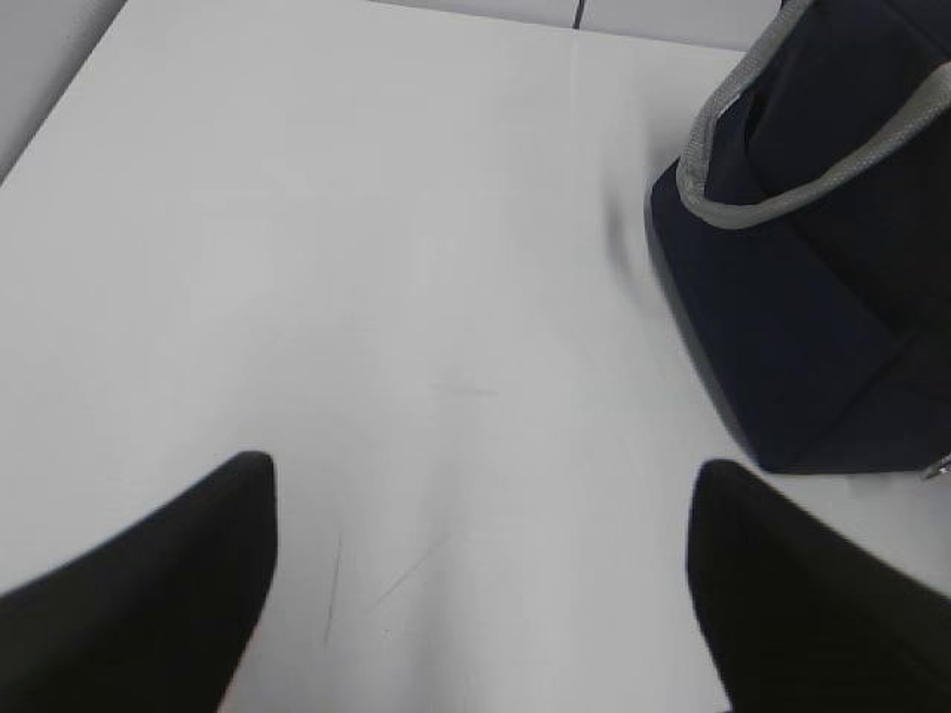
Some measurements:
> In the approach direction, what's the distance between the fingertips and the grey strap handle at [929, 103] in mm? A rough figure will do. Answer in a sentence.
For the fingertips to be even with the grey strap handle at [929, 103], the arm must advance 218 mm.
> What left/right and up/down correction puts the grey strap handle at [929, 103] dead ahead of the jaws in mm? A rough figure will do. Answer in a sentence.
The planar move that aligns the end effector with the grey strap handle at [929, 103] is 183 mm to the right and 52 mm up.
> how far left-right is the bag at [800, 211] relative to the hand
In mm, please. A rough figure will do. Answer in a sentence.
The lateral move that lines the hand up with the bag at [800, 211] is 158 mm to the right.
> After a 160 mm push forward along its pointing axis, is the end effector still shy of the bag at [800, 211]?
Yes
